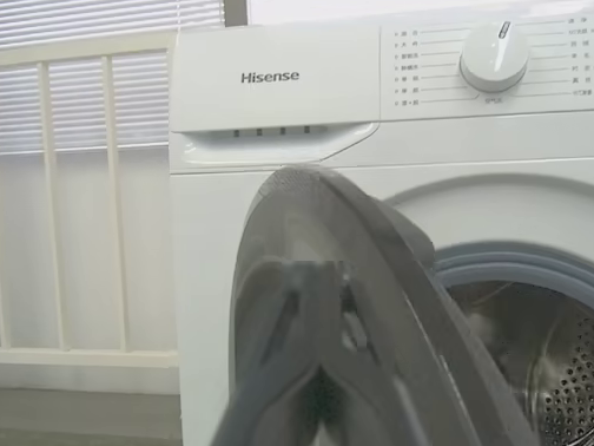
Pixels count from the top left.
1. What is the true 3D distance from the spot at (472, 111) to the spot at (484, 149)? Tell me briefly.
approx 34 mm
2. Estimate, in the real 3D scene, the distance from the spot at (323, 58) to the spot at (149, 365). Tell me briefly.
About 1036 mm.
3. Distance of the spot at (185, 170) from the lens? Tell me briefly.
About 529 mm.
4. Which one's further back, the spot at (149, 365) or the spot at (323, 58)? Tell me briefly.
The spot at (149, 365).
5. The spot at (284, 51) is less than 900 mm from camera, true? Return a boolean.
true
